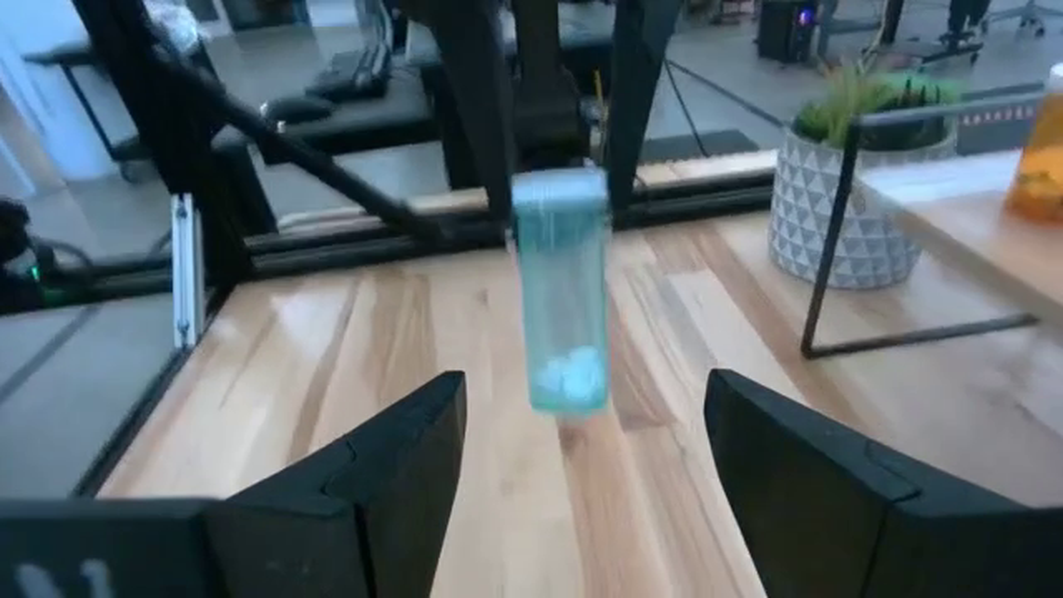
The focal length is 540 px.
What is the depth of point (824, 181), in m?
0.434
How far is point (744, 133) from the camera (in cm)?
311.3
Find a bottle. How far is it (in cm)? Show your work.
Position in the image: (562, 226)
Edge pixels: (562, 170), (562, 414)
Size in pixels = 414 − 170 = 244 px
Real size ≈ 6.4 cm
Depth = focal length × real size ÷ size in pixels = 540 × 6.4 ÷ 244 = 14.2 cm
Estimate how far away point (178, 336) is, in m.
0.505
